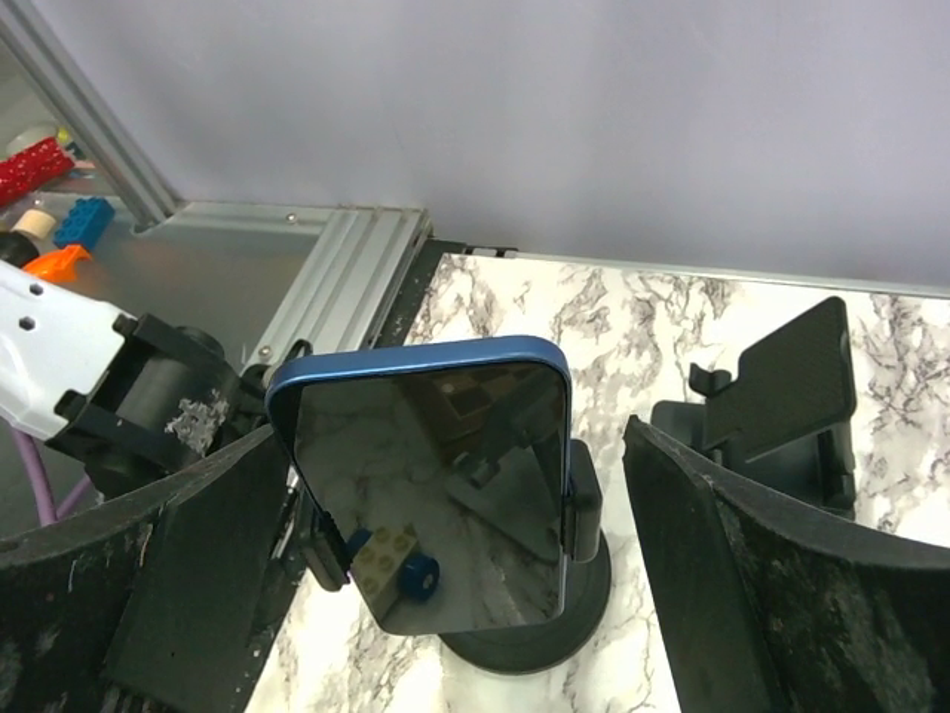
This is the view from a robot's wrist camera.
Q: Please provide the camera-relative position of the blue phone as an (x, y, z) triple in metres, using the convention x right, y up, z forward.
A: [-0.012, -0.022, 0.146]
